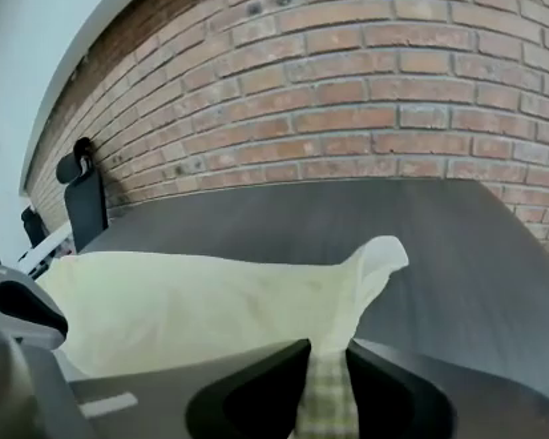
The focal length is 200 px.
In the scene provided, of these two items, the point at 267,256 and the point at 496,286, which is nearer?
the point at 496,286

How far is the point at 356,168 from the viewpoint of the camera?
454mm

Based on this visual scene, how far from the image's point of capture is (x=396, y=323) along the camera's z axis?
0.464 feet

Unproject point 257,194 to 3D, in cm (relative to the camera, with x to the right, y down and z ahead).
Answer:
(-4.4, -6.3, 52.3)

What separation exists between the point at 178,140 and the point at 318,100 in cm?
44.6

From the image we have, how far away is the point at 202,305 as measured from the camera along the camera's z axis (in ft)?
0.774

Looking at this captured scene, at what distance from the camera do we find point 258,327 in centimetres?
17.2

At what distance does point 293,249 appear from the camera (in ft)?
0.948

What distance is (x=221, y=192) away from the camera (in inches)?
24.62

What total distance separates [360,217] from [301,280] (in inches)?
7.02

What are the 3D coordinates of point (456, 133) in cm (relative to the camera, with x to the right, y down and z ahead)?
(38.4, -20.7, 31.1)

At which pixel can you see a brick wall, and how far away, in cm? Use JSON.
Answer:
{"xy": [370, 67], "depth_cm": 33.7}

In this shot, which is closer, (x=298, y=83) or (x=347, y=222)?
(x=347, y=222)

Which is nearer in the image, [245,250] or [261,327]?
[261,327]

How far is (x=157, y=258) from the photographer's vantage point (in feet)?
1.227

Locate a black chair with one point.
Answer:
[81, 192]

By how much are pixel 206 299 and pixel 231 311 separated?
47mm

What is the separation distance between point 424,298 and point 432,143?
15.05 inches

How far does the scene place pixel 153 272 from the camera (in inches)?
13.31

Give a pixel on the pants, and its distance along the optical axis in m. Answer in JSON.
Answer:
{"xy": [190, 306], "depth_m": 0.239}
